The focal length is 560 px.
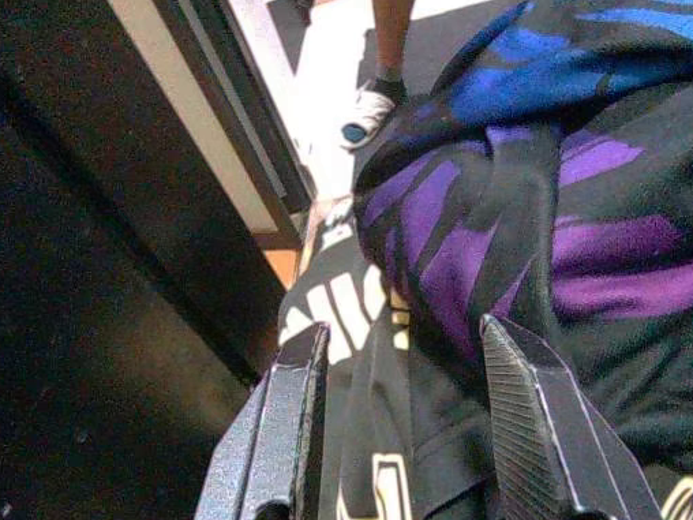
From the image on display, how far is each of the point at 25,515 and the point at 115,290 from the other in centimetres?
9.9

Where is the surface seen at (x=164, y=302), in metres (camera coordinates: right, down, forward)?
(-0.094, 0.022, 0.284)

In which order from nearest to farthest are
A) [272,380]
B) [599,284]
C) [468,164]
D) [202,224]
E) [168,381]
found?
1. [272,380]
2. [599,284]
3. [468,164]
4. [168,381]
5. [202,224]

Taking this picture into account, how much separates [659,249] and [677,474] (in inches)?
2.48

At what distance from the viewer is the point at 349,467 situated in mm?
234

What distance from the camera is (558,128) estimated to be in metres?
0.168

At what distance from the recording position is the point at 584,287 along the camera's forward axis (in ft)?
0.468

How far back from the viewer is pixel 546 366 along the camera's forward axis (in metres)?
0.087

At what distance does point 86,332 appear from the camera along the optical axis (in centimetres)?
22.5

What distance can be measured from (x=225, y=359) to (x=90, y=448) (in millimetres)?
119

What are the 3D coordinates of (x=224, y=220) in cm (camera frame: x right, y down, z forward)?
(-7.9, -2.5, 35.8)

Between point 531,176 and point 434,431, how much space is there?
9.8 centimetres

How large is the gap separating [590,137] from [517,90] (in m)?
0.028

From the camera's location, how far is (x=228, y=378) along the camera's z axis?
32.9 cm

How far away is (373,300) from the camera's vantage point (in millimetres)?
263

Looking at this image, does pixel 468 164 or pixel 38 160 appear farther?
pixel 38 160

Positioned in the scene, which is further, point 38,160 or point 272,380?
point 38,160

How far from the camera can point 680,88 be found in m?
0.151

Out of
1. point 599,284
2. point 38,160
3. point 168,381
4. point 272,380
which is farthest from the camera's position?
point 168,381

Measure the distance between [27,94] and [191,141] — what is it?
0.388 feet

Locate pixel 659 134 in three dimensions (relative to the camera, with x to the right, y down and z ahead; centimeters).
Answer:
(8.1, -3.2, 14.5)

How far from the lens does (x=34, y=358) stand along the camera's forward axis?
19.7cm
